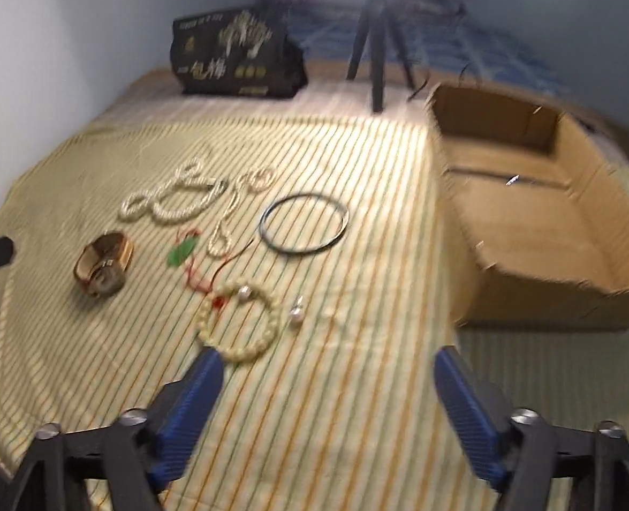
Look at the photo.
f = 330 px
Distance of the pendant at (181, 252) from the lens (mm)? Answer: Estimated at 258 mm.
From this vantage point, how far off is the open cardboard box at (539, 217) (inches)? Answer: 9.7 in or so.
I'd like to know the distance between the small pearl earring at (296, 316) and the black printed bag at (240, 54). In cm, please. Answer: I'd say 41.3 cm.
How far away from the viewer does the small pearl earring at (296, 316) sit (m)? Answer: It's 0.214 m away.
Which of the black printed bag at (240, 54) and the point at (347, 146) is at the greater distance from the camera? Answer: The black printed bag at (240, 54) is further away.
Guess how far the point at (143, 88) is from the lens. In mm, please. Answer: Approximately 571 mm.
